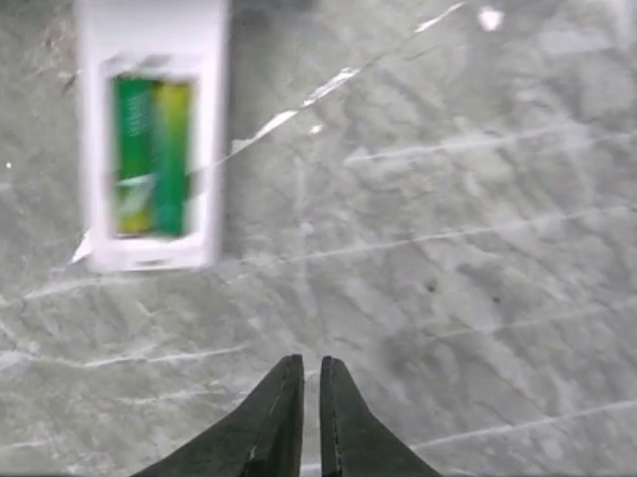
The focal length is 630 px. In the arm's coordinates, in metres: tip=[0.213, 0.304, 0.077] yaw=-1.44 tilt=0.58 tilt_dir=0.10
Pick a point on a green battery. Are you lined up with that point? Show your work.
Green battery: pixel (152, 106)
Spot straight below the gripper: (316, 292)
Gap right in the image ≈ -0.049 m
Gap up in the image ≈ 0.060 m
Image right, in the arm's axes = (cos(yaw), sin(yaw)) = (cos(-1.44), sin(-1.44)) = (0.130, -0.991)
Image up, in the arm's axes = (-sin(yaw), cos(yaw)) = (0.991, 0.130)
Move = gap right × image right + gap up × image up = -0.049 × (0.130, -0.991) + 0.060 × (0.991, 0.130) = (0.053, 0.056) m
New position = tip + move = (0.213, 0.304) + (0.053, 0.056) = (0.266, 0.360) m
Length of the move = √(0.053² + 0.056²) = 0.077 m
Lined up (within 0.02 m)? 0.077 ≥ 0.02, so no
